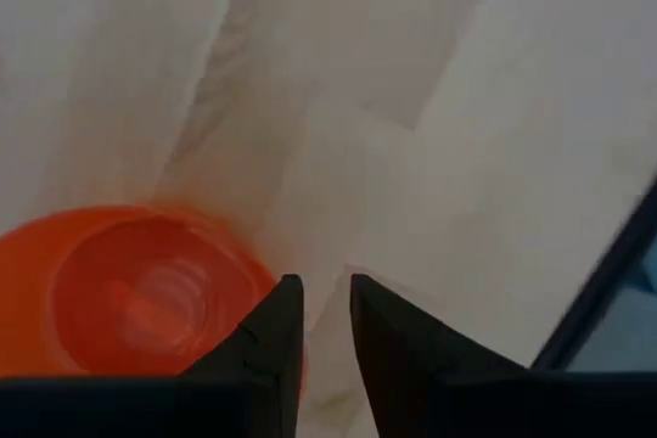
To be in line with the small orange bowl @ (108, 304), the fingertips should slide 88 millimeters to the left.
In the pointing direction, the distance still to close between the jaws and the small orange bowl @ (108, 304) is 46 millimeters.
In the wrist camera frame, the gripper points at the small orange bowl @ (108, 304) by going down.
